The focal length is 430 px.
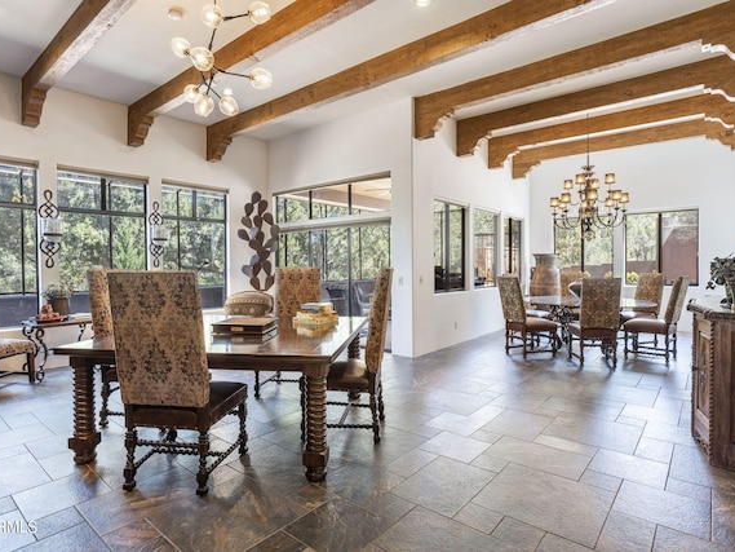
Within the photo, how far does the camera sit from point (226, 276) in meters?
7.02

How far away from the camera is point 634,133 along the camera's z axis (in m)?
7.31

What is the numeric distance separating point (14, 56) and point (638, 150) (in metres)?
9.41

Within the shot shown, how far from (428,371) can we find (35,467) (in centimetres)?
368

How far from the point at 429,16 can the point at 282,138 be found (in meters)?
4.13

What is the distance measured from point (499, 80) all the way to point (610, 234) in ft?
16.2

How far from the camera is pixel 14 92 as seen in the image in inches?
191

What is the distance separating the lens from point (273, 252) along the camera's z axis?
7.16 m

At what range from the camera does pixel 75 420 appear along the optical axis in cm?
265

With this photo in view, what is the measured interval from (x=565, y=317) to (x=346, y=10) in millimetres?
5039

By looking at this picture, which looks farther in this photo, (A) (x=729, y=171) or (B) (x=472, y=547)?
(A) (x=729, y=171)

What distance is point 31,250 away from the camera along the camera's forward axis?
201 inches

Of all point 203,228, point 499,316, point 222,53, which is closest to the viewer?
point 222,53

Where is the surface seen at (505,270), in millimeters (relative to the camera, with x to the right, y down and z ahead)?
(2673, -102, 8399)

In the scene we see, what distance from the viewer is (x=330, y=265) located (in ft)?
22.7

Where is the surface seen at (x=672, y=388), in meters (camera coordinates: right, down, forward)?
(3.03, 1.12, 4.36)

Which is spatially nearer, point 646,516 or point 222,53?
point 646,516

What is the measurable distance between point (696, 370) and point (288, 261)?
5.84 metres

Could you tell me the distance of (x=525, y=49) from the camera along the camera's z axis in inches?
174

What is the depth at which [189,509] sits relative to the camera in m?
2.17

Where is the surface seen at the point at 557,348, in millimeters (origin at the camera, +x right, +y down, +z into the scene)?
(2678, 1020, 6141)

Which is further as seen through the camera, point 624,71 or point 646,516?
point 624,71

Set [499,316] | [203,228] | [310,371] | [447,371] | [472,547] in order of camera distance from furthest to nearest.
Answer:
[499,316]
[203,228]
[447,371]
[310,371]
[472,547]
